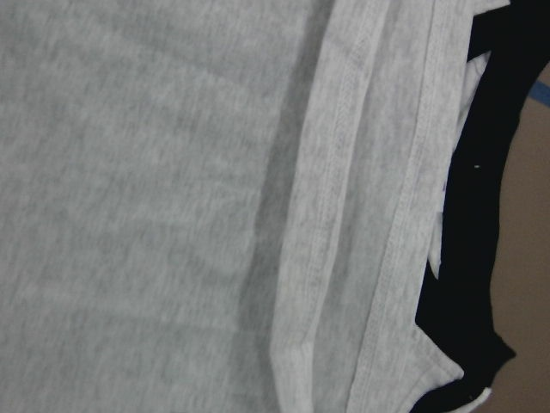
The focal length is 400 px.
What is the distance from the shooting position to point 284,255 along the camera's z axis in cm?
17.0

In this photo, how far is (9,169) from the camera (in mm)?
148

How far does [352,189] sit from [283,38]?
7.2 cm

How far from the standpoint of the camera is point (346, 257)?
177 mm

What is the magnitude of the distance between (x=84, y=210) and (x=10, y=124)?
0.136 ft

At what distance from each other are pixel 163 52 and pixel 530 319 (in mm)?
212

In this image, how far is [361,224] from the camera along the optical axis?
7.00 inches

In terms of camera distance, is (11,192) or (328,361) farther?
(328,361)

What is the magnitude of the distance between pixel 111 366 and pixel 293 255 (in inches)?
3.35

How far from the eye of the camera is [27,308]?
150 mm

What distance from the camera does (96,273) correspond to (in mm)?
155

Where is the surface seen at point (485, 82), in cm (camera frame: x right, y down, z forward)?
(10.0, -5.9, 18.9)

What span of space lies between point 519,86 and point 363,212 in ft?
0.330

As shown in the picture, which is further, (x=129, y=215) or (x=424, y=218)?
(x=424, y=218)

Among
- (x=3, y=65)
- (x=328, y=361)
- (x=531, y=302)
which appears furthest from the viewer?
(x=531, y=302)

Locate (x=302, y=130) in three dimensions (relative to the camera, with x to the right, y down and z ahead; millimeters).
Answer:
(11, -32, 169)

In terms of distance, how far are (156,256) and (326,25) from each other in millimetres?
122

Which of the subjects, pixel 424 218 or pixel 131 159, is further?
pixel 424 218

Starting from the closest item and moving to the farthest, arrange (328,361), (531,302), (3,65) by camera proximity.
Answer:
(3,65) → (328,361) → (531,302)

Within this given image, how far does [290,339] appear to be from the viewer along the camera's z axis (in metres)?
0.171

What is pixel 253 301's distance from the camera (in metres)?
0.168

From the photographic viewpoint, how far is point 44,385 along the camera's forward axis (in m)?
0.152

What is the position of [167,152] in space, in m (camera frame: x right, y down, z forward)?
(-0.044, -0.021, 0.160)
